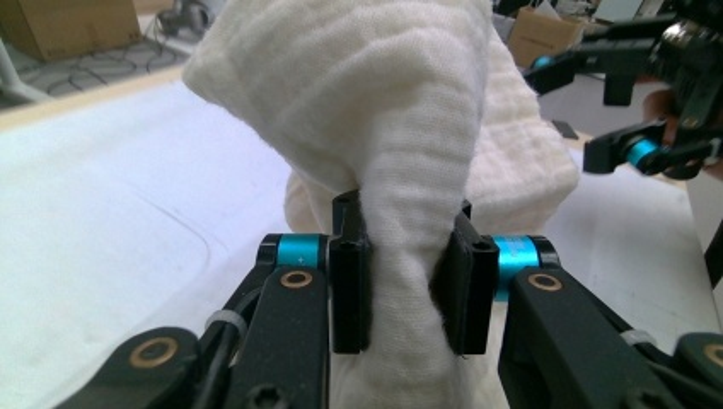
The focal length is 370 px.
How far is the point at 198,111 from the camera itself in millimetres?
354

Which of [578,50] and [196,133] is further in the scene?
[196,133]

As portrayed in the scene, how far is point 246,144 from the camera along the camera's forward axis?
320mm

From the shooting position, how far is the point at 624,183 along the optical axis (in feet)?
1.17

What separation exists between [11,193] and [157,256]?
11.7 centimetres

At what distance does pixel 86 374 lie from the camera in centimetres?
16.3

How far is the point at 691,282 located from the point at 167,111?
0.45 metres

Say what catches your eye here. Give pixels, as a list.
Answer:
- cloth (375, 120)

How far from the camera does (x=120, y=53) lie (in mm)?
2010

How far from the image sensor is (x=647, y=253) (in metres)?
0.28

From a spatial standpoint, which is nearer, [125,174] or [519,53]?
[125,174]

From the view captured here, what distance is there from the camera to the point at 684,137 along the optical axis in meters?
0.20

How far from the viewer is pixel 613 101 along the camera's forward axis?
0.881 ft

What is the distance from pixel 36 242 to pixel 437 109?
245mm

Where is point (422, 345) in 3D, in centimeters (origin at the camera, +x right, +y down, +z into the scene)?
(1.3, 3.1, 8.0)

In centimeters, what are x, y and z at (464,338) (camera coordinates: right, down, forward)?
(2.2, 2.9, 8.0)

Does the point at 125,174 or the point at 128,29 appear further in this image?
the point at 128,29
